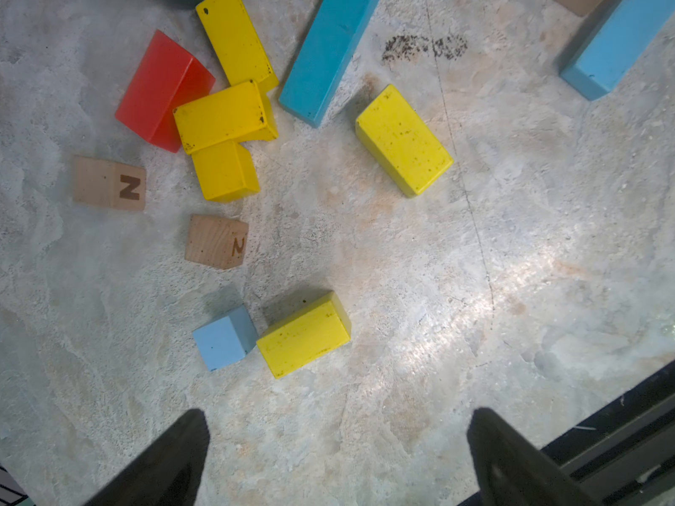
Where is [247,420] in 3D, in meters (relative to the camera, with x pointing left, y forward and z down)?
(0.073, 0.226, 0.126)

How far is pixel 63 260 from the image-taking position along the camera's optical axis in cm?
22.6

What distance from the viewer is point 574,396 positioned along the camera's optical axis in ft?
0.677

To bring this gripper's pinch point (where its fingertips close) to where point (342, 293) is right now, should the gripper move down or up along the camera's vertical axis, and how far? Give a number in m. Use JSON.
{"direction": "up", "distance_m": 0.023}

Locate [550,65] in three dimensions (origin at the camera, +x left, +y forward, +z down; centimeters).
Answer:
(-14.1, 18.8, -11.6)

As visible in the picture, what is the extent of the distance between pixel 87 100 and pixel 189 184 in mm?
96

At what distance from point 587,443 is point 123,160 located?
0.399m

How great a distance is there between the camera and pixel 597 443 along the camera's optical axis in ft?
0.676

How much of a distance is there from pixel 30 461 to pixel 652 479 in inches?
19.75

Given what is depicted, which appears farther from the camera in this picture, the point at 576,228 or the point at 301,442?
the point at 301,442

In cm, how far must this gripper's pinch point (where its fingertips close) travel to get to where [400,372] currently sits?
13.2

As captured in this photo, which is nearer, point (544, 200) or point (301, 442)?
point (544, 200)

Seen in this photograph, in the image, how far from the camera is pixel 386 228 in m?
0.205

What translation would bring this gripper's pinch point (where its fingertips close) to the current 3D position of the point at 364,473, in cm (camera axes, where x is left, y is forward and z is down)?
(-2.1, 12.8, 11.3)

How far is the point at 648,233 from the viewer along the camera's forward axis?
0.635ft

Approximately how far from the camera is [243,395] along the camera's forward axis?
225mm

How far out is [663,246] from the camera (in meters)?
0.194

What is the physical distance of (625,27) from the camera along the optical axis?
0.556 ft

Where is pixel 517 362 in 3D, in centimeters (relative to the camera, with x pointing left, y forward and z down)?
(-13.2, 20.7, 7.5)

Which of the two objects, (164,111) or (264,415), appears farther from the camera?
(264,415)

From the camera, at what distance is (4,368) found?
23.9 cm

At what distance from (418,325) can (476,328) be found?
0.042 meters

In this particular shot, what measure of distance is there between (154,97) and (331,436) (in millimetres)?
256

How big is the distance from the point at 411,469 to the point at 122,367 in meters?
0.244

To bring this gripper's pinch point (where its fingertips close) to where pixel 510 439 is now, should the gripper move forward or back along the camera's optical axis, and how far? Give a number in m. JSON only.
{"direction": "back", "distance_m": 0.018}
